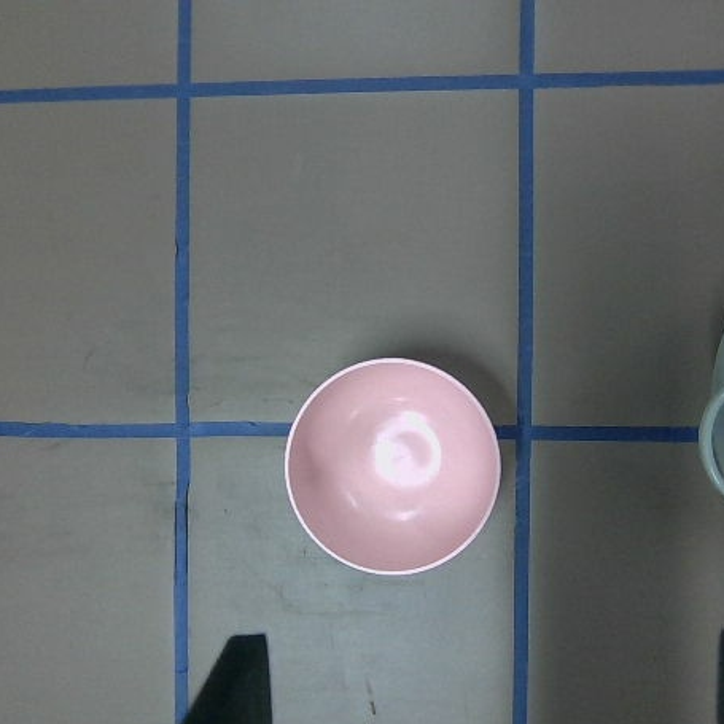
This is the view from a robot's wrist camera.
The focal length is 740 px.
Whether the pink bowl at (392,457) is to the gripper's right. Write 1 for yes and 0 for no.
0

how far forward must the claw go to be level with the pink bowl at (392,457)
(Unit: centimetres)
Roughly 34.3 centimetres ahead of the tips.

